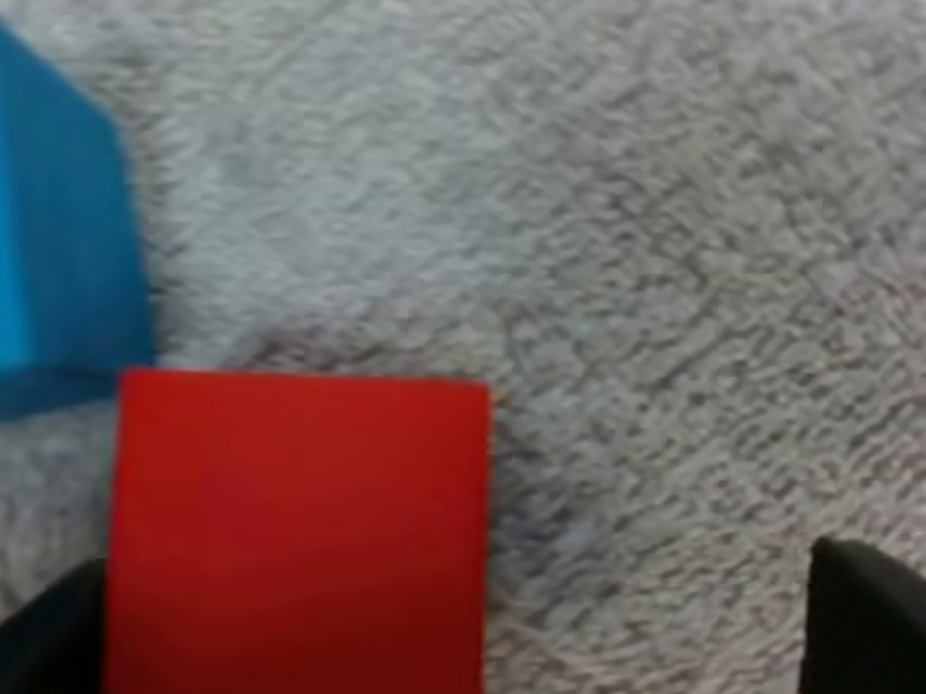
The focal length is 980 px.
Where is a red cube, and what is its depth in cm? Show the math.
Pixel: (297, 554)
Edges: (110, 553), (484, 564)
Size in pixels = √((484 − 110)² + (564 − 553)²) = 374 px
Physical size ≈ 3.7 cm
Depth = focal length × physical size / size in pixels = 980 × 3.7 / 374 = 9.7 cm
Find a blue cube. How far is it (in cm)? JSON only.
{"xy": [4, 206], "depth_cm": 10.0}
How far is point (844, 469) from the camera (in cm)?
13.8
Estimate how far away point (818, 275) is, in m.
0.140
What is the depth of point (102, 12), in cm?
14.2
